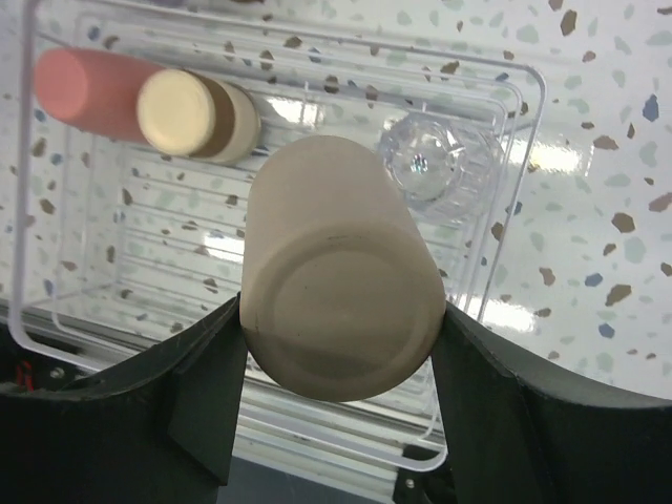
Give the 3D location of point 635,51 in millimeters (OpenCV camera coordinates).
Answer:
(249, -177, 349)

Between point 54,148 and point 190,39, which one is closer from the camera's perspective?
point 190,39

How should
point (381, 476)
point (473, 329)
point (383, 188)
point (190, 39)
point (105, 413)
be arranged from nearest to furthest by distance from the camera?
point (105, 413) < point (473, 329) < point (383, 188) < point (190, 39) < point (381, 476)

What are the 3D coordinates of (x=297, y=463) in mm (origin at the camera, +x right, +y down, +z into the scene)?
(-53, 235, 470)

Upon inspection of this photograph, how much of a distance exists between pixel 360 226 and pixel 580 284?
354 millimetres

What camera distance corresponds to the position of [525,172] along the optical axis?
1.240 feet

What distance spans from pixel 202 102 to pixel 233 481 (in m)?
0.43

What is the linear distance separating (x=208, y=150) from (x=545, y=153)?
29.8 centimetres

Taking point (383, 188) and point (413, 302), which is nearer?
point (413, 302)

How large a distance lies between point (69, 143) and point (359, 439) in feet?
1.52

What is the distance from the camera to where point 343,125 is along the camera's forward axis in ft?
1.33

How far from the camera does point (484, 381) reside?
89 mm

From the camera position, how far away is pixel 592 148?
367 mm

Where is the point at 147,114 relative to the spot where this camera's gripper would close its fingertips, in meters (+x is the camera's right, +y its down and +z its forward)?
(-0.153, -0.131, 0.172)

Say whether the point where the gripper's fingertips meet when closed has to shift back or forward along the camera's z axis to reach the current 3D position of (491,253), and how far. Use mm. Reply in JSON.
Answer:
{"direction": "forward", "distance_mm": 250}

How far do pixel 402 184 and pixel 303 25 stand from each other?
0.22 meters

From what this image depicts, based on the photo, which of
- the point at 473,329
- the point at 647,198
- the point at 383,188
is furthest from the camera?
the point at 647,198

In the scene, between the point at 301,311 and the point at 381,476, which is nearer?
the point at 301,311

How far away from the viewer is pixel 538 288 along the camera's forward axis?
0.40 m

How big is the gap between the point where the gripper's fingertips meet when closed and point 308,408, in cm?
34.6

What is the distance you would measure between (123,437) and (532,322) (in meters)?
0.41

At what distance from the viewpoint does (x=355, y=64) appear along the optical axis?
39.3 cm

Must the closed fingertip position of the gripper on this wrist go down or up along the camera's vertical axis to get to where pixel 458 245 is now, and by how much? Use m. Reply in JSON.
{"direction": "up", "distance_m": 0.031}

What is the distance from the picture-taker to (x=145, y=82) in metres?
0.35

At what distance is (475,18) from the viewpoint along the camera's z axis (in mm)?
368

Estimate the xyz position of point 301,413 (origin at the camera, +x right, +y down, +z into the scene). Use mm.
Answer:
(-47, 173, 461)

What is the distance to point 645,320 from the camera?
0.38 metres
